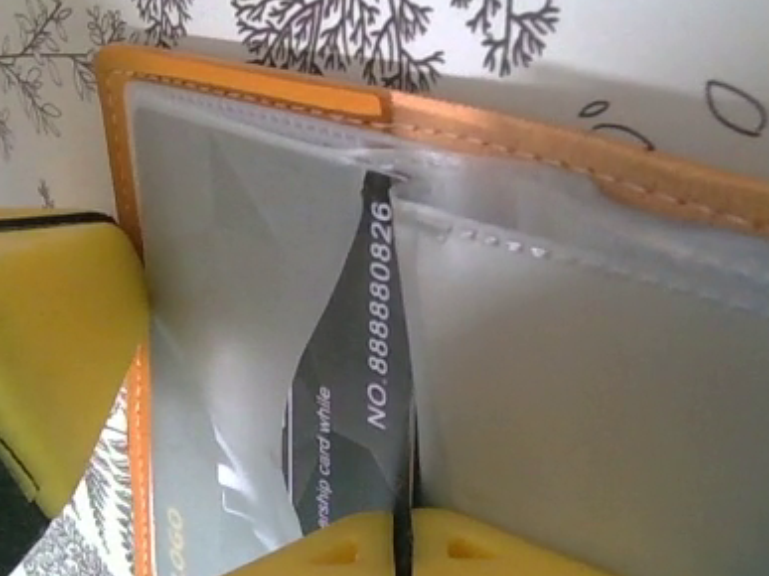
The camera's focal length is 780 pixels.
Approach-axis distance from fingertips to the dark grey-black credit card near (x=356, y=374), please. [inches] 0.3 in
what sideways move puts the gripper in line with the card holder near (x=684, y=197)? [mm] right by 23 mm
